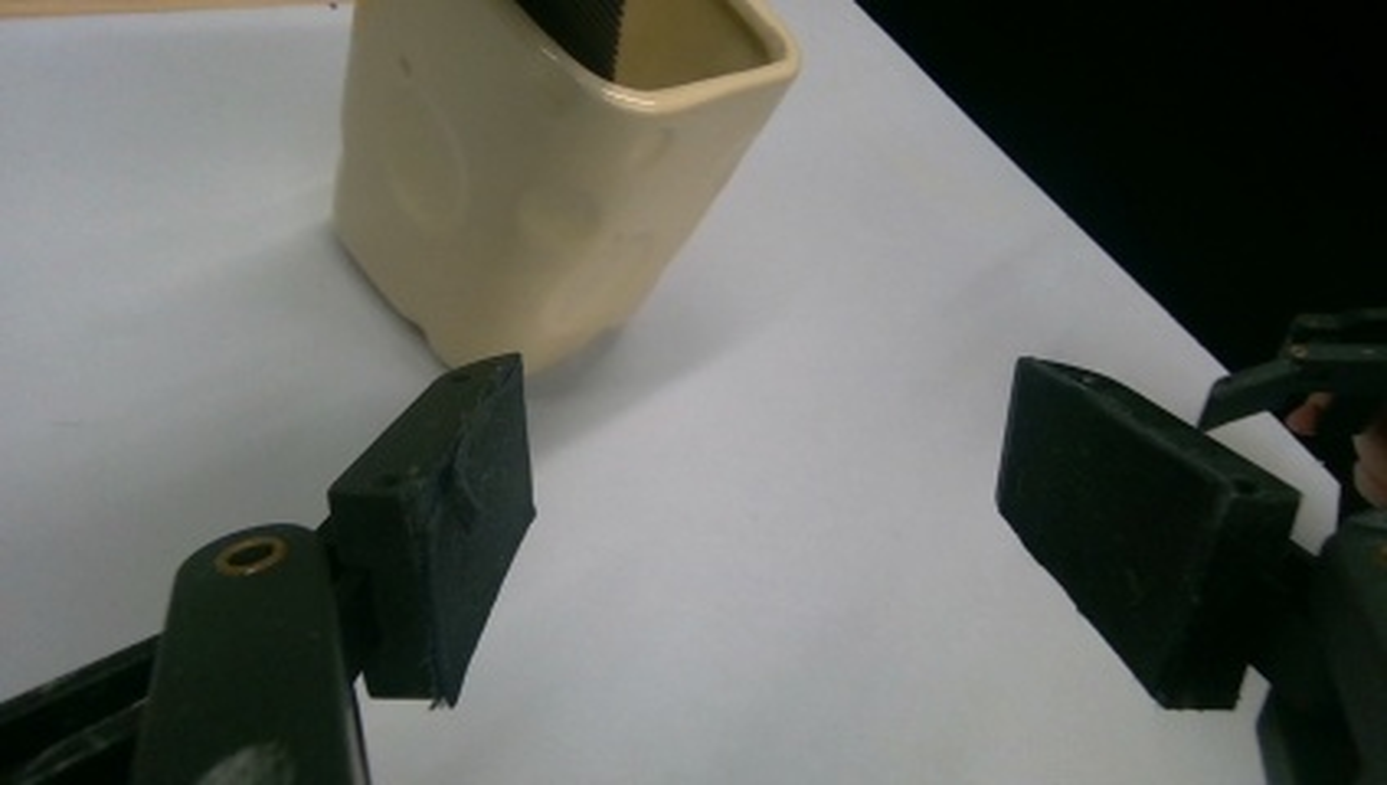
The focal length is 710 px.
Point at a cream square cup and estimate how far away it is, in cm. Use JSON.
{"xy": [531, 171], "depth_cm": 14.8}
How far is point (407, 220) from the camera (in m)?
0.183
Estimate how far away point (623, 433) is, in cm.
23.0
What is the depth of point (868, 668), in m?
0.225
